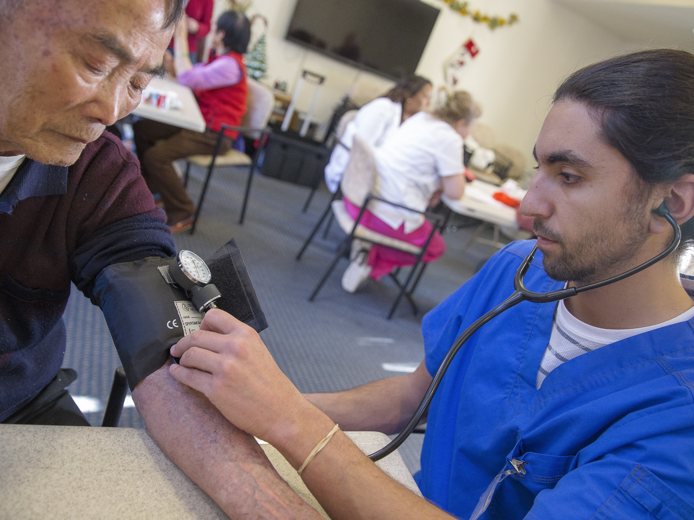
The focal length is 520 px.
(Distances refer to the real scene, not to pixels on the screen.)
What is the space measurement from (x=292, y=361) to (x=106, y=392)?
2.47 feet

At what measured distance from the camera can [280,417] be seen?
25.0 inches

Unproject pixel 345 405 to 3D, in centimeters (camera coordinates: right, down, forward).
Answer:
(0, 28, 98)

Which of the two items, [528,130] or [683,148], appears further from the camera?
[528,130]

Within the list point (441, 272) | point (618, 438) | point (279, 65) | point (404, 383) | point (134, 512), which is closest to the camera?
point (134, 512)

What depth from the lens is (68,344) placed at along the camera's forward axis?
5.82 feet

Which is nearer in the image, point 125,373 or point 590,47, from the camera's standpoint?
point 125,373

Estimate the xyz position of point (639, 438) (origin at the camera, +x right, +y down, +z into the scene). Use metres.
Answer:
(0.36, 0.22, 0.64)

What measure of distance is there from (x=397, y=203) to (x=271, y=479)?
7.56 feet

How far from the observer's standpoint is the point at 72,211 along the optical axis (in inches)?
30.3

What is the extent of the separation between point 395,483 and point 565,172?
1.68 ft

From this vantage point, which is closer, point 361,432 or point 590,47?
point 361,432

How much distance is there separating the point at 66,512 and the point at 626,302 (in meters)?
0.78

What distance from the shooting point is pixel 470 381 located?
3.01ft

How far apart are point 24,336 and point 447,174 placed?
2.32 meters

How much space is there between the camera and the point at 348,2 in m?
5.35

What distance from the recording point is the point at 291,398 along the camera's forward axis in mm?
647

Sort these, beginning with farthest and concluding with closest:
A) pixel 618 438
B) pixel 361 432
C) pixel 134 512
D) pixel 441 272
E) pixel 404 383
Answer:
pixel 441 272 → pixel 404 383 → pixel 361 432 → pixel 618 438 → pixel 134 512

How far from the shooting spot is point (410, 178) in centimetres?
281

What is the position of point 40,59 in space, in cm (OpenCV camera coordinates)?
(-35, -23, 57)

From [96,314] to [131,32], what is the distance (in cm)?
165

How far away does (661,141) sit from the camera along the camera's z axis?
721 millimetres

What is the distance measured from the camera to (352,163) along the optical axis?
2660 mm
